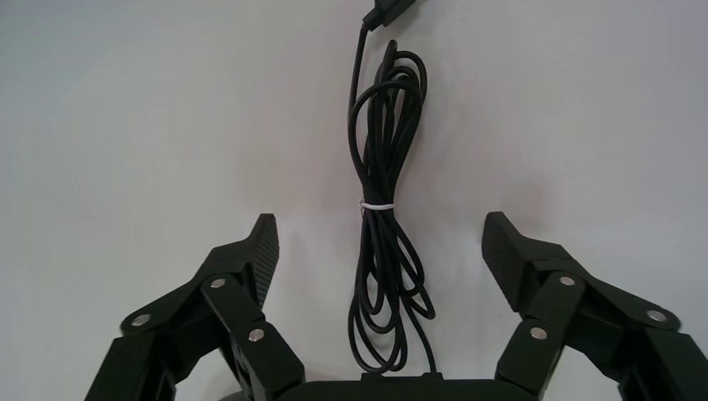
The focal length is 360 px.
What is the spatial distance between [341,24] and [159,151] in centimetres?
12.8

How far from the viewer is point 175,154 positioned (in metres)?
0.212

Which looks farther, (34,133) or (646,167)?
(34,133)

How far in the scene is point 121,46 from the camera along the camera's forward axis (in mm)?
206

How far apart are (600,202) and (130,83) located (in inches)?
10.11

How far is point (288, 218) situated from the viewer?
202mm

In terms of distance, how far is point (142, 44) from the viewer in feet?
0.670

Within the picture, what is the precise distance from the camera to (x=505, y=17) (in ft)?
0.525

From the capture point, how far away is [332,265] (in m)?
0.200

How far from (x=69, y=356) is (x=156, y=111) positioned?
0.199m

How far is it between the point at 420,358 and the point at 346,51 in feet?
0.553

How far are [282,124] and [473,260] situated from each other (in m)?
0.121

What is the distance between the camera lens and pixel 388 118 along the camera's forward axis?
6.66 inches

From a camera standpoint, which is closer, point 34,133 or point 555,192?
point 555,192

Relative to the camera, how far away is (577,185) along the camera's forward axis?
6.50 inches

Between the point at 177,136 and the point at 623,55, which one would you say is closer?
the point at 623,55

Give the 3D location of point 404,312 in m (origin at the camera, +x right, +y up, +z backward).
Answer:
(0.027, -0.059, -0.197)

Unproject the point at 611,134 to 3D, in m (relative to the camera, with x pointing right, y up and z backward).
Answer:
(0.113, 0.031, -0.158)

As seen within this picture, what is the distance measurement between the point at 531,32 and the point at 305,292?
6.76 inches

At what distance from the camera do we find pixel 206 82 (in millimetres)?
199

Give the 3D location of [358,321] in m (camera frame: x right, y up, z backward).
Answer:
(0.002, -0.065, -0.202)
